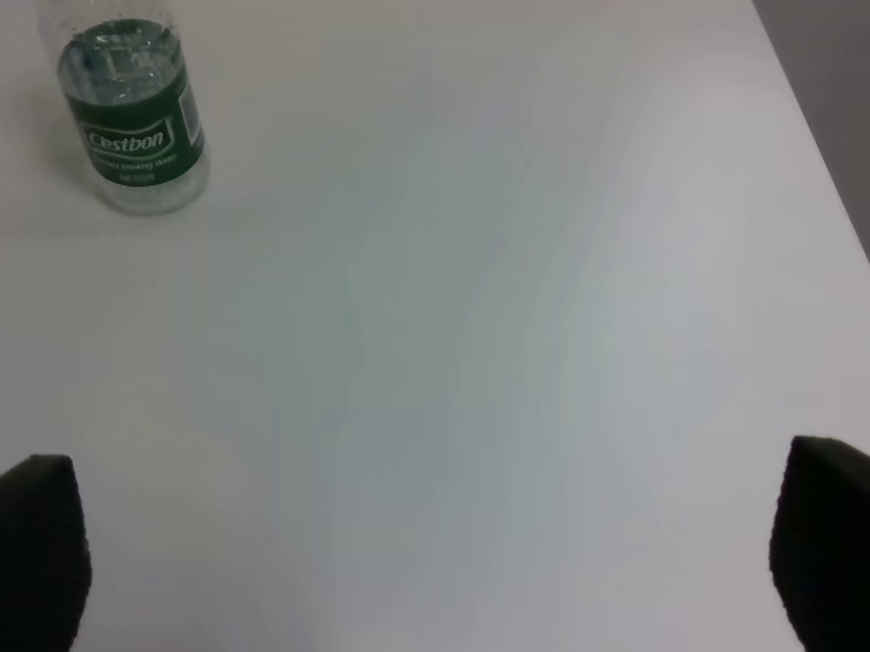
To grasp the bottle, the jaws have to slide left.
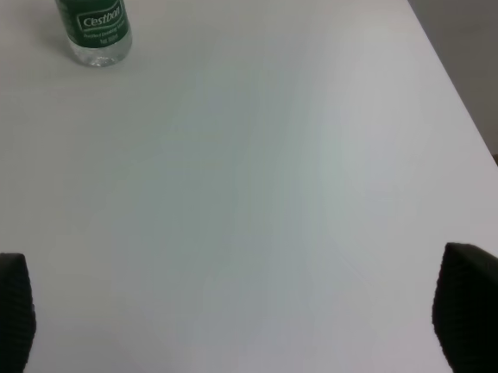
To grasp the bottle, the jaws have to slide left.
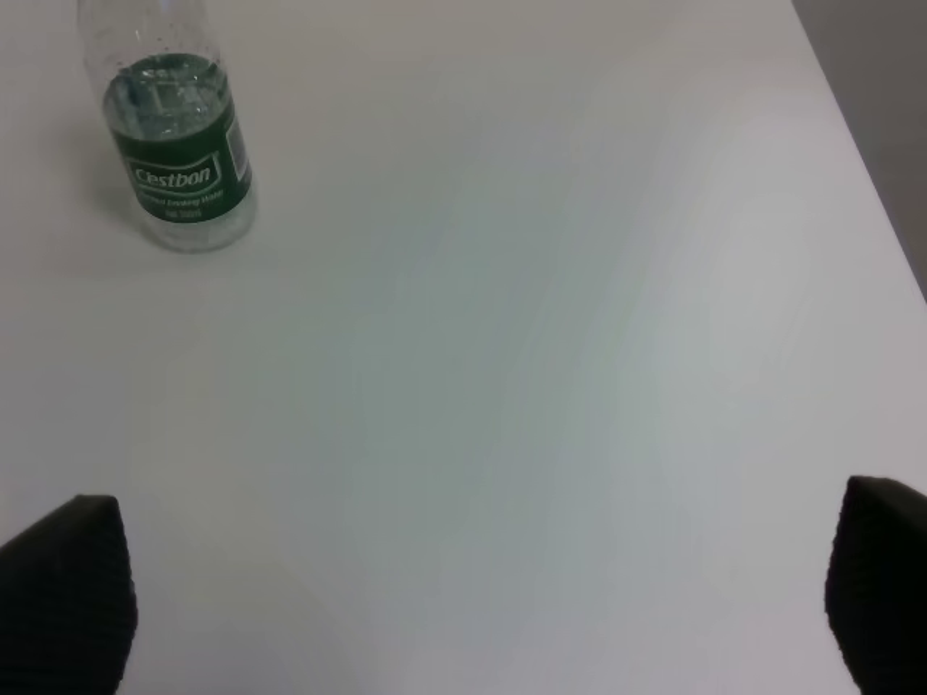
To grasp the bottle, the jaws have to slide left.
